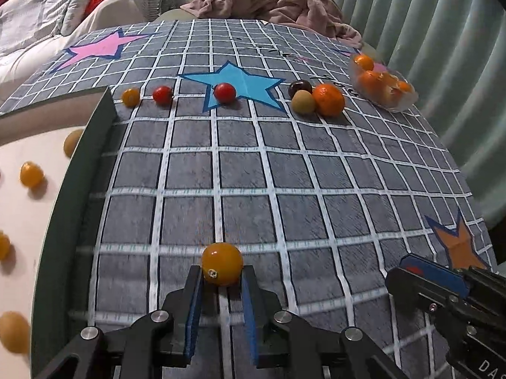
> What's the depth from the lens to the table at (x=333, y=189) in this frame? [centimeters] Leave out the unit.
17.1
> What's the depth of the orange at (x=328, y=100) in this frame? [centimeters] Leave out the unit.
20.4
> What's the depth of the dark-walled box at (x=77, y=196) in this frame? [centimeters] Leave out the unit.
13.7
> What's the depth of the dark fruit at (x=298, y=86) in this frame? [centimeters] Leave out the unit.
21.8
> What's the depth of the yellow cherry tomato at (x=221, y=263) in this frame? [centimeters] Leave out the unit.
11.4
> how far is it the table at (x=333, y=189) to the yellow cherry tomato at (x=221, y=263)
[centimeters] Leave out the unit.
11.4
